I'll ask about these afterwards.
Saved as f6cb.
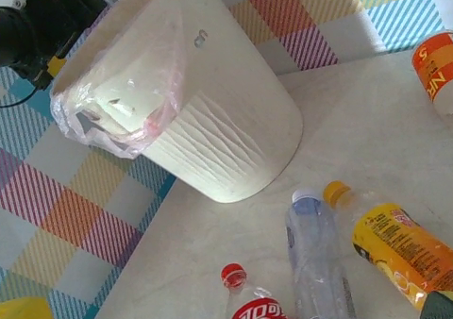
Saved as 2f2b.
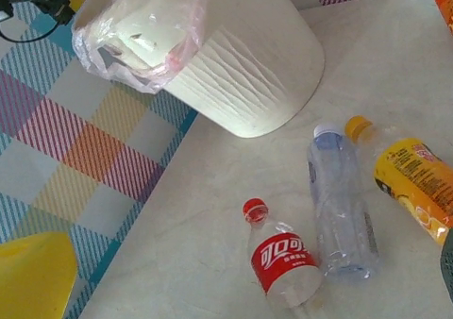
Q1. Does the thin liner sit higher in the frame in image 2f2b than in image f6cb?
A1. Yes.

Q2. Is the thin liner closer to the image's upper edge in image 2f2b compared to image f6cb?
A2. Yes.

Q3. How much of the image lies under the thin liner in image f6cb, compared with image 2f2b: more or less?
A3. Less.

